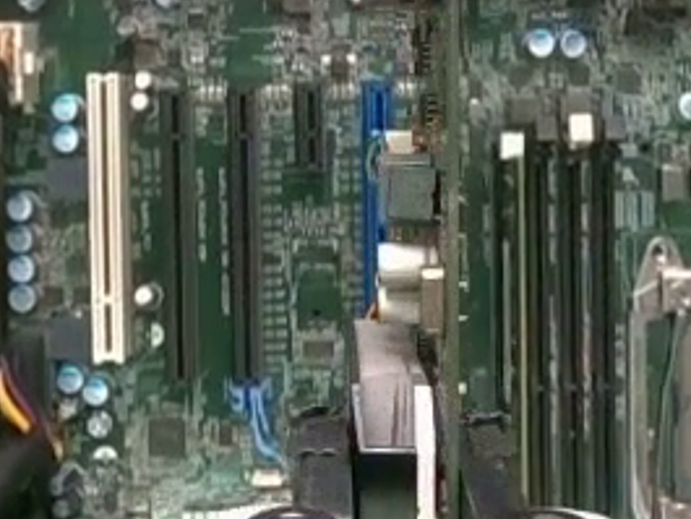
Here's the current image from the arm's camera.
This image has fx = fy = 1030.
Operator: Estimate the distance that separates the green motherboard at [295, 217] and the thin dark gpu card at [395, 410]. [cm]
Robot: 17.7 centimeters
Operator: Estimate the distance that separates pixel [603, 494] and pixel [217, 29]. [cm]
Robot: 18.6 centimeters
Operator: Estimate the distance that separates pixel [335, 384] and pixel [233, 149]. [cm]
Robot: 7.9 centimeters
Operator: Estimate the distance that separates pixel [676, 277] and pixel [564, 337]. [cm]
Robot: 3.9 centimeters
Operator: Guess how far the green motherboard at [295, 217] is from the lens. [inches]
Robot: 12.5 inches
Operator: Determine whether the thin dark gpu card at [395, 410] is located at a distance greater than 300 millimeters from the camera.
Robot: no
